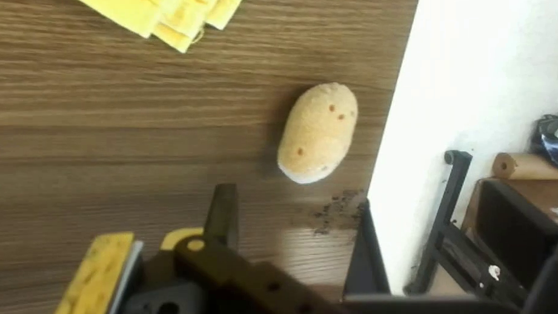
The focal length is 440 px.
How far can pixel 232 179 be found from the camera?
27.5 cm

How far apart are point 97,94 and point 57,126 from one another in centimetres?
2.7

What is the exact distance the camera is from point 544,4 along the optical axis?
3.805 feet

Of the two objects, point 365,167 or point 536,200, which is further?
point 536,200

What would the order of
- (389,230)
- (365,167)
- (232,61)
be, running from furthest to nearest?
(389,230)
(365,167)
(232,61)

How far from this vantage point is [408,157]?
4.211 feet

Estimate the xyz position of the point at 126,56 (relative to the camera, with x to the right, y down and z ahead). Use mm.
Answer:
(-76, -50, 224)

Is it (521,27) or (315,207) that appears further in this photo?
(521,27)

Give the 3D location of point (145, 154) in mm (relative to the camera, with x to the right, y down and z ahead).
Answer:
(-75, -2, 252)

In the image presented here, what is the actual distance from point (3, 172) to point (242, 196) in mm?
131

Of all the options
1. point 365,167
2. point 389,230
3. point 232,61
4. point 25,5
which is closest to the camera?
point 25,5

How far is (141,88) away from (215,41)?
0.05 metres

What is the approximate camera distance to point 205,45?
0.23 metres

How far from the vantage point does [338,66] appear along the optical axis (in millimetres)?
259

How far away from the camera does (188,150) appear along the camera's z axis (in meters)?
0.26

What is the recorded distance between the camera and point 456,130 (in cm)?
128.0

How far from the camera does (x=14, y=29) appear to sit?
8.07 inches

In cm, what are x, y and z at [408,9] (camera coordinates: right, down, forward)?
(7.5, -8.5, 25.4)

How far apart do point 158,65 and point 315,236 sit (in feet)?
0.53

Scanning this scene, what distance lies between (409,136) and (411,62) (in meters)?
0.22

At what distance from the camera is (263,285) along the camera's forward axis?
0.09 meters

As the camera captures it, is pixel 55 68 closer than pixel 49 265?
Yes

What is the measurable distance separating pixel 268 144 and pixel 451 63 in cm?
104.3
